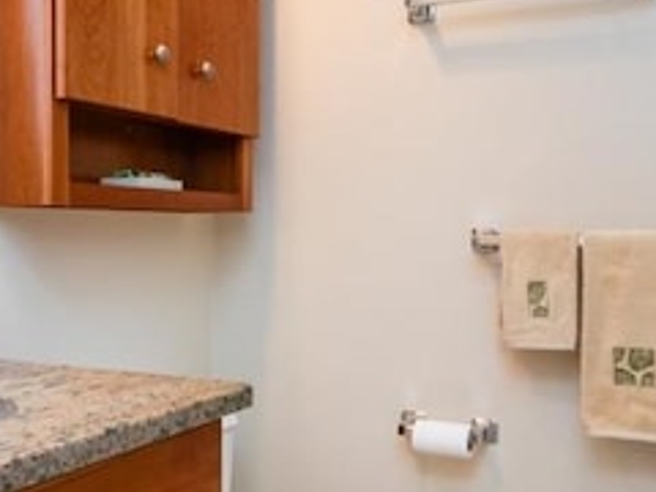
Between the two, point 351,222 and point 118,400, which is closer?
point 118,400

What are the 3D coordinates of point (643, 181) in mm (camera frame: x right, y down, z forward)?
(611, -124, 1610)

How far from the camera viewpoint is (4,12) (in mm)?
1280

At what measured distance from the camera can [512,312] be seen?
1.63 metres

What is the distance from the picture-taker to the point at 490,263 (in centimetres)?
174

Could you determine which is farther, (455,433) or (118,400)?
(455,433)

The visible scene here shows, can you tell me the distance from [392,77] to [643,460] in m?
0.95

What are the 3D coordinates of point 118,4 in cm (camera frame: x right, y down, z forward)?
(-36, -41, 137)

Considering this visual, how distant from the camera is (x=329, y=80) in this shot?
1.89 metres

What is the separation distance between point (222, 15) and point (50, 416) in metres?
1.04

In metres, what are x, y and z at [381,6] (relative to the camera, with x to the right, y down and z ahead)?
(0.12, -0.54, 1.83)

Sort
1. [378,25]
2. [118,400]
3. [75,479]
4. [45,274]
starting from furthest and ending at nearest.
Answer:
[378,25] > [45,274] > [118,400] > [75,479]

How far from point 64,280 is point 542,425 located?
40.1 inches

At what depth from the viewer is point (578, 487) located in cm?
166

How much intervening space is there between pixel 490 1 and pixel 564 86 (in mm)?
239

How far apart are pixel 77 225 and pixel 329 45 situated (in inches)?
28.4

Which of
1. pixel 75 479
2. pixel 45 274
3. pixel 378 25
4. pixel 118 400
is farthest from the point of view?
pixel 378 25

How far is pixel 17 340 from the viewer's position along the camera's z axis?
56.4 inches

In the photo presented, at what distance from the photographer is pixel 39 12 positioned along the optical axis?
4.10ft

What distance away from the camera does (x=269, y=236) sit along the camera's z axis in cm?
197

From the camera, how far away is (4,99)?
1287 mm

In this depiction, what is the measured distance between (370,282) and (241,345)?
388 mm
